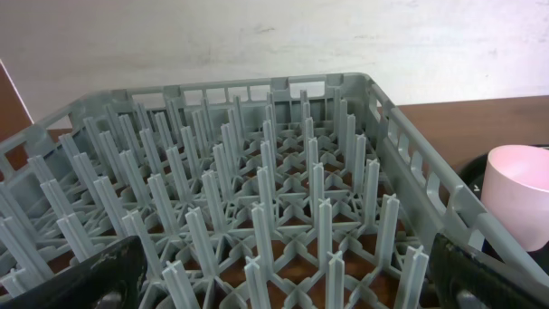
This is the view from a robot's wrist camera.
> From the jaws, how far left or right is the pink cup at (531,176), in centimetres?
right 24.4
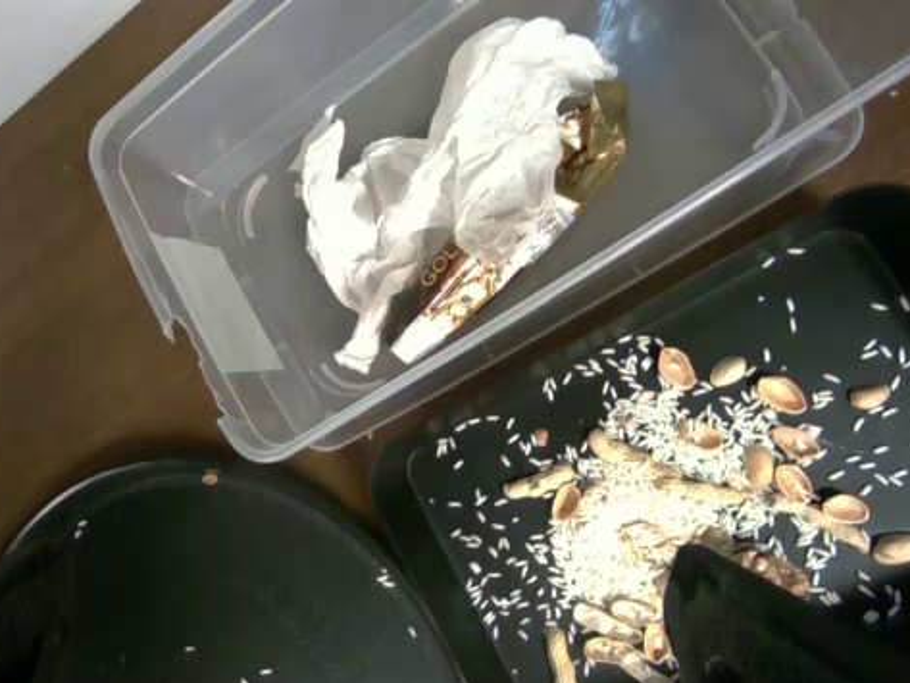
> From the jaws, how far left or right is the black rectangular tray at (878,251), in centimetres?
right 23.3
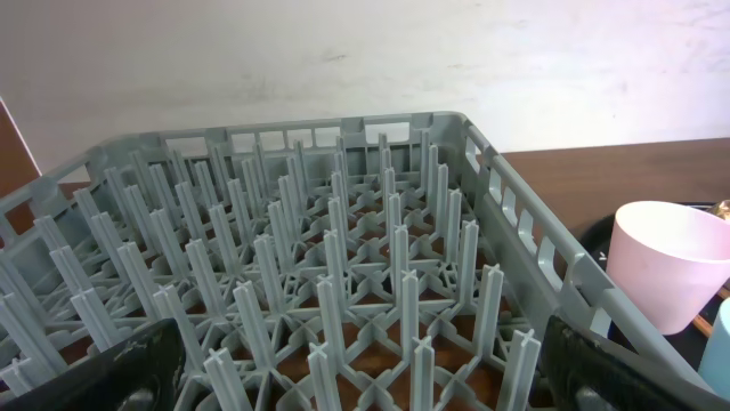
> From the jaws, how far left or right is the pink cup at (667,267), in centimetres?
right 20.2
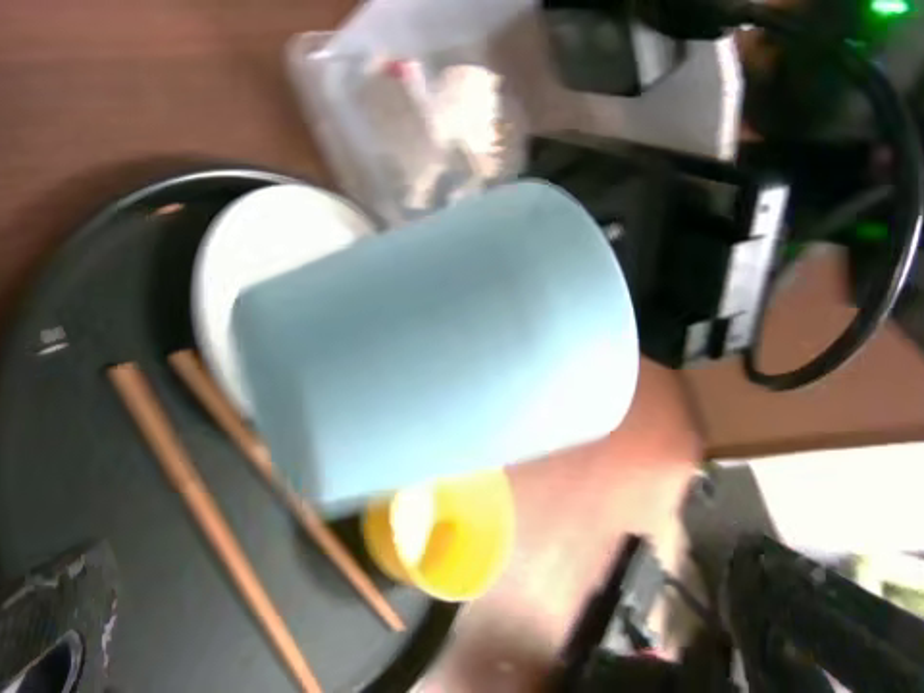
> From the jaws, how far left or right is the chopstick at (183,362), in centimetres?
left 14.0
